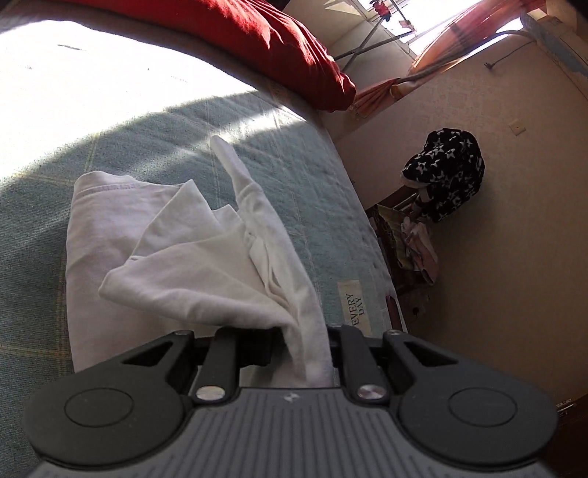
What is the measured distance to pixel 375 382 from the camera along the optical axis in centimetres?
6.5

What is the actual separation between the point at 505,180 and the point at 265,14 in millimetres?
1350

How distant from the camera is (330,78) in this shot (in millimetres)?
721

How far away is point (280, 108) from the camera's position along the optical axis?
0.593 m

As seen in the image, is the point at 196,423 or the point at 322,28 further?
the point at 322,28

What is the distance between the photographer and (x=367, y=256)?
0.571 meters

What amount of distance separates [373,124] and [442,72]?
0.647 meters

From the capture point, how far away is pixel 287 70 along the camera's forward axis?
627 millimetres

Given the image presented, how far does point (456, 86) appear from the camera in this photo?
1.280m

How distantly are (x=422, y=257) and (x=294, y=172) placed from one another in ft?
2.707

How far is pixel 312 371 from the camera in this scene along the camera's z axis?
0.090 m

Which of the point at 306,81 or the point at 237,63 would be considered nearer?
the point at 237,63

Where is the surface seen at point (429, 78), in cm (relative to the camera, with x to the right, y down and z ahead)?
(93.1, -114.2, 141.0)

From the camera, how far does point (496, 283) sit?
3.592 ft

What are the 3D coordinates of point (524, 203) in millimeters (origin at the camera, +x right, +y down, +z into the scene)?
(1202, -232, 1014)

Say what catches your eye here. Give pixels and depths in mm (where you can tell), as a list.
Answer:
- star-patterned black garment (445, 168): 984 mm
- cloth (206, 264)

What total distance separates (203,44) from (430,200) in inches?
42.79

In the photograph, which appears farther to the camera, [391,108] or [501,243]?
[391,108]
